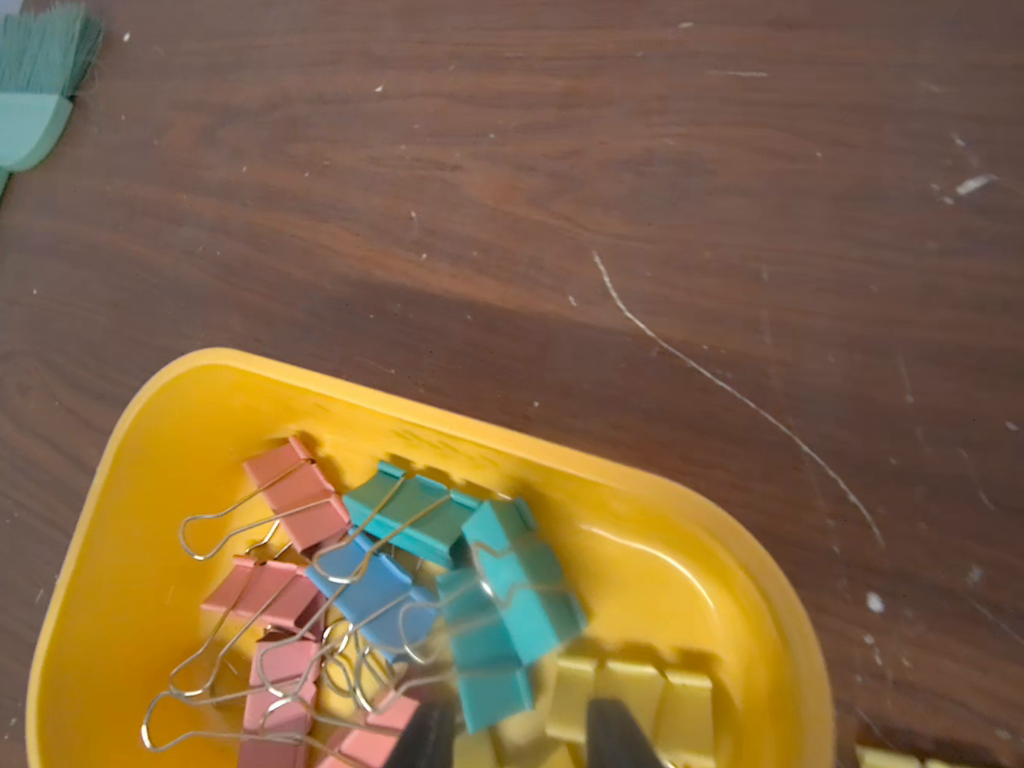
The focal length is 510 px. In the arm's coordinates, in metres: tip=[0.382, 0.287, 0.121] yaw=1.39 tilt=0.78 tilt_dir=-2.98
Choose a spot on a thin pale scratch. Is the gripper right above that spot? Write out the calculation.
Thin pale scratch: pixel (634, 318)
Where the gripper would land: (580, 663)
Error right in the image ≈ 0.026 m
Error up in the image ≈ 0.122 m
Image right, in the arm's axes = (cos(yaw), sin(yaw)) = (cos(1.39), sin(1.39)) = (0.180, 0.984)
Image up, in the arm's axes = (-sin(yaw), cos(yaw)) = (-0.984, 0.180)
Move = error right × image right + error up × image up = 0.026 × (0.180, 0.984) + 0.122 × (-0.984, 0.180) = (-0.115, 0.048) m
New position = tip + move = (0.382, 0.287) + (-0.115, 0.048) = (0.267, 0.335) m
Length of the move = √((-0.115)² + 0.048²) = 0.125 m
Lined up (within 0.02 m)? 0.125 ≥ 0.02, so no
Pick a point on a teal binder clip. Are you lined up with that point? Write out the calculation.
Teal binder clip: pixel (404, 506)
Where the gripper would land: (580, 663)
Error right in the image ≈ -0.069 m
Error up in the image ≈ 0.053 m
Image right, in the arm's axes = (cos(yaw), sin(yaw)) = (cos(1.39), sin(1.39)) = (0.180, 0.984)
Image up, in the arm's axes = (-sin(yaw), cos(yaw)) = (-0.984, 0.180)
Move = error right × image right + error up × image up = -0.069 × (0.180, 0.984) + 0.053 × (-0.984, 0.180) = (-0.065, -0.058) m
New position = tip + move = (0.382, 0.287) + (-0.065, -0.058) = (0.317, 0.229) m
Length of the move = √((-0.065)² + (-0.058)²) = 0.087 m
Lined up (within 0.02 m)? 0.087 ≥ 0.02, so no
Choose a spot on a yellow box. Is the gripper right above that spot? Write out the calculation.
Yellow box: pixel (674, 577)
Where the gripper would land: (580, 663)
Error right in the image ≈ 0.034 m
Error up in the image ≈ 0.027 m
Image right, in the arm's axes = (cos(yaw), sin(yaw)) = (cos(1.39), sin(1.39)) = (0.180, 0.984)
Image up, in the arm's axes = (-sin(yaw), cos(yaw)) = (-0.984, 0.180)
Move = error right × image right + error up × image up = 0.034 × (0.180, 0.984) + 0.027 × (-0.984, 0.180) = (-0.020, 0.038) m
New position = tip + move = (0.382, 0.287) + (-0.020, 0.038) = (0.362, 0.325) m
Length of the move = √((-0.020)² + 0.038²) = 0.043 m
Lined up (within 0.02 m)? 0.043 ≥ 0.02, so no
